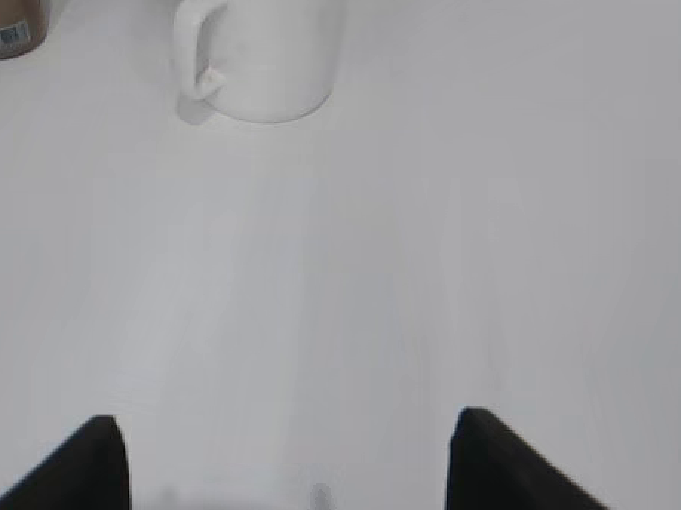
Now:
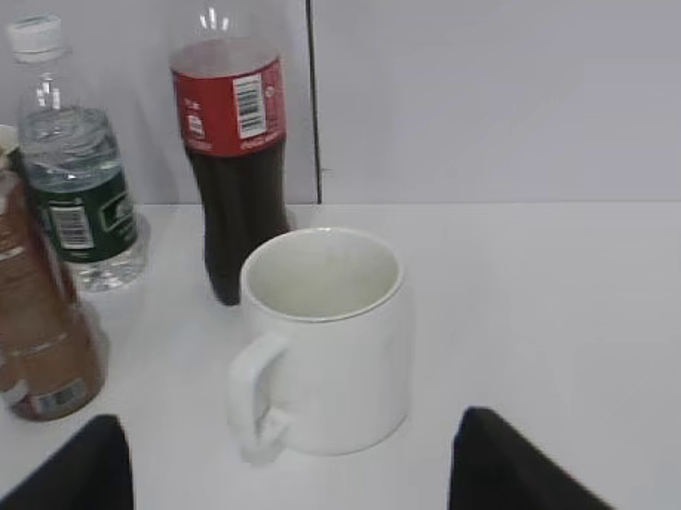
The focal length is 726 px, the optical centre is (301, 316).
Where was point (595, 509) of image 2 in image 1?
on the gripper
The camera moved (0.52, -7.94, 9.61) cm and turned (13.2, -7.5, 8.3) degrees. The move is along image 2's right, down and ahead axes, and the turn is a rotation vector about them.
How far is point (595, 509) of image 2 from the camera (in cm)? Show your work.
Same point in image 1: it moves with the camera, so can't triangulate
Depth by eye ~ 8.6 cm
